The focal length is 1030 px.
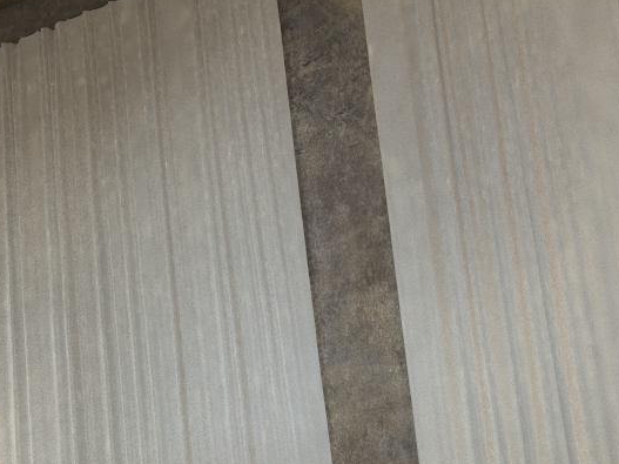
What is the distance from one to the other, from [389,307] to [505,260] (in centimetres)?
129

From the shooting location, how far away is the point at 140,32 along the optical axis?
41.2 feet

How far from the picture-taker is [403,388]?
996 centimetres

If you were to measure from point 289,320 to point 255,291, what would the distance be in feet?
1.75

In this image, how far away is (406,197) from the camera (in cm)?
1043

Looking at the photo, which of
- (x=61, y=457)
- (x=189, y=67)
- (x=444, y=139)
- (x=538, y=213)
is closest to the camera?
(x=538, y=213)

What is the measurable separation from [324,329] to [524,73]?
3.17 metres

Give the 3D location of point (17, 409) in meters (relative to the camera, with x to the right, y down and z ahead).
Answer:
(-3.31, 2.00, 11.69)

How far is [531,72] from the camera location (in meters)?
10.3

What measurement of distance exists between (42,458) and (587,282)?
6.20 m

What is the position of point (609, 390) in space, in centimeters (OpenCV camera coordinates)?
(265, 138, 894)

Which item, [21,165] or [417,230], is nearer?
[417,230]

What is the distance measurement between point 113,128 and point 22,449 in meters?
3.80

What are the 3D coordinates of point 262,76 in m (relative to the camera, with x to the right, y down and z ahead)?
(-0.50, -1.64, 11.65)

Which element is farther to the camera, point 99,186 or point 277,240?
point 99,186

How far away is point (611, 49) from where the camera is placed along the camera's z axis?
996cm

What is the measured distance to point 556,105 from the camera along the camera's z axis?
32.9 feet

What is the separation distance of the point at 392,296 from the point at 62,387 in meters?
3.94

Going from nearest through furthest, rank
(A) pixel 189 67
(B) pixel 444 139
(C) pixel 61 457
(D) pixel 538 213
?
(D) pixel 538 213, (B) pixel 444 139, (C) pixel 61 457, (A) pixel 189 67

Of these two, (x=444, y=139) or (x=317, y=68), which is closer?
(x=444, y=139)

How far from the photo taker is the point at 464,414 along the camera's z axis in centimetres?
951

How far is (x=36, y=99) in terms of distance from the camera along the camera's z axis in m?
13.0

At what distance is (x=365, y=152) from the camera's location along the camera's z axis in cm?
1097
